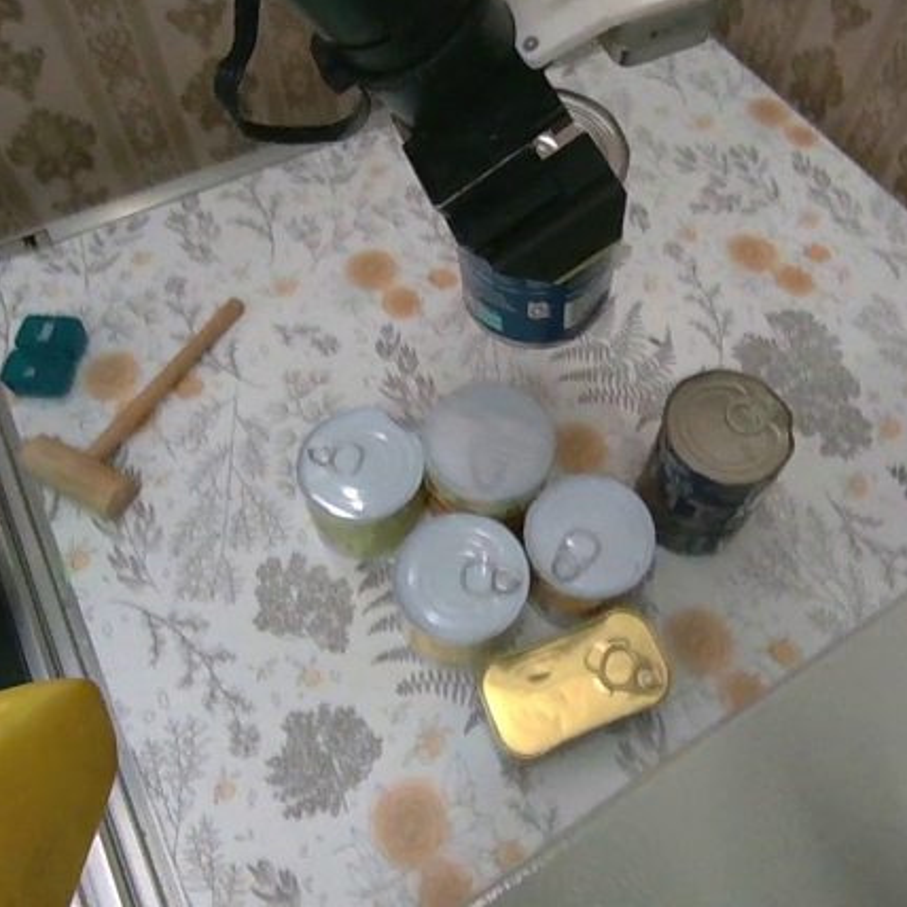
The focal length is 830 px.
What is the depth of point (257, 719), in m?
0.466
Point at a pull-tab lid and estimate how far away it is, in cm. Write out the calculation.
Position in the image: (460, 577)
Opposite edges: (397, 563), (526, 596)
Apparent size = √((526 − 397)² + (596 − 563)²) = 133 px
Real size ≈ 7.3 cm
Depth = focal length × real size ÷ apparent size = 830 × 7.3 ÷ 133 = 45.6 cm
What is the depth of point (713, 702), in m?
0.482
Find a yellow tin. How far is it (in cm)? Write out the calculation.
Position in the image: (552, 694)
Opposite edges: (488, 719), (659, 649)
Apparent size = √((659 − 488)² + (719 − 649)²) = 185 px
Real size ≈ 9.9 cm
Depth = focal length × real size ÷ apparent size = 830 × 9.9 ÷ 185 = 44.4 cm
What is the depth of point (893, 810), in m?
0.137
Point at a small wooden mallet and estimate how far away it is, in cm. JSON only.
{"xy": [79, 473], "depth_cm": 51.3}
